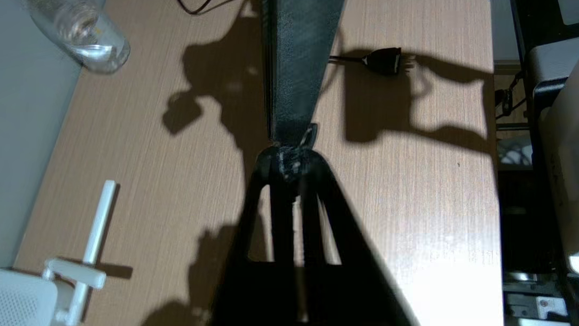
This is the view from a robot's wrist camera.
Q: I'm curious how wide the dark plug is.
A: 3.7 centimetres
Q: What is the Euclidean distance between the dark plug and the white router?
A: 44.4 centimetres
